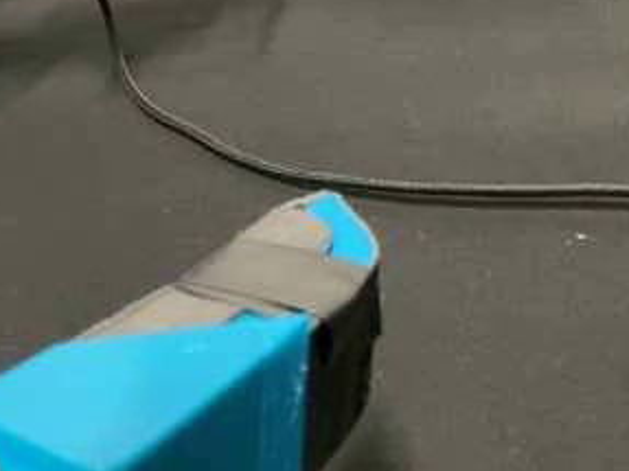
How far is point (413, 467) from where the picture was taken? 244 millimetres
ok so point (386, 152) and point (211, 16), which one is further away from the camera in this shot Point (211, 16)
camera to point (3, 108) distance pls 433 millimetres
